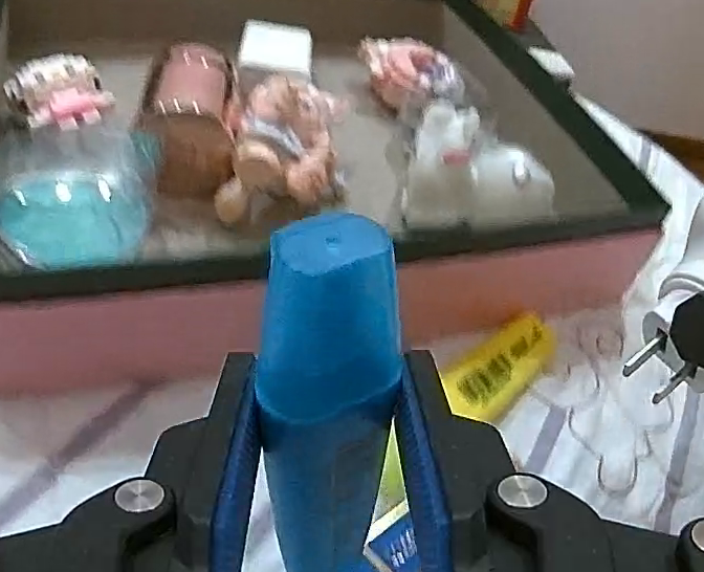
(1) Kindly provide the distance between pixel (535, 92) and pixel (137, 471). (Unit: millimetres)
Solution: 273 mm.
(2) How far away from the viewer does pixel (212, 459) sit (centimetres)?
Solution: 8.6 cm.
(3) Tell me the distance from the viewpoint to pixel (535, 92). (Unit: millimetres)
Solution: 331 mm.
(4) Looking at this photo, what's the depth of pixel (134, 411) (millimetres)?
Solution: 205 mm.
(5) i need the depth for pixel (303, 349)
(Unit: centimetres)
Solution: 9.5 cm.
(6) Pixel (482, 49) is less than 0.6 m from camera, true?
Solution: Yep.
